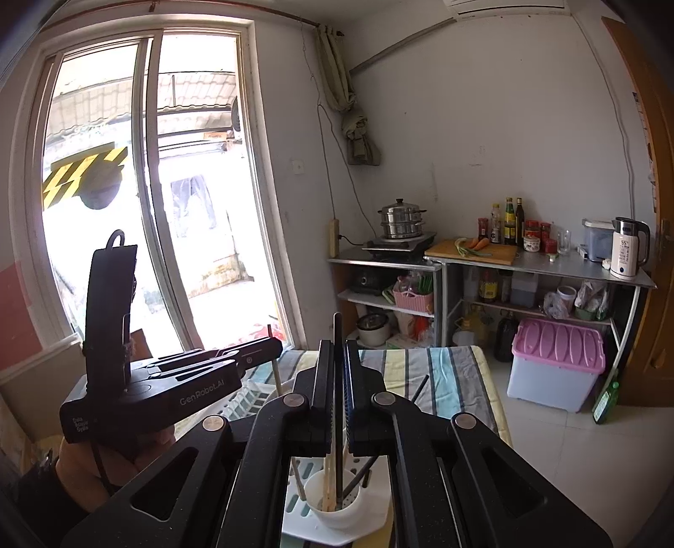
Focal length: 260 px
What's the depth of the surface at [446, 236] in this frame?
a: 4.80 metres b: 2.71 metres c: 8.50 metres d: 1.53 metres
d
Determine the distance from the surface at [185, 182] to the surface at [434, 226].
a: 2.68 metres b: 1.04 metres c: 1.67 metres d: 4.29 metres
a
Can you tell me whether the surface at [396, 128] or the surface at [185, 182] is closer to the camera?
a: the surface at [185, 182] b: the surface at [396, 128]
b
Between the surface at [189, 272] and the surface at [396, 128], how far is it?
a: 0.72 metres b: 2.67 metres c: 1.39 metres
b
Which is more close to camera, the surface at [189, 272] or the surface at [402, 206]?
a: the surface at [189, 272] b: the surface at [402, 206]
b
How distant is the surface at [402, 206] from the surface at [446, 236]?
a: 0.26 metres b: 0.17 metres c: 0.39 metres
c
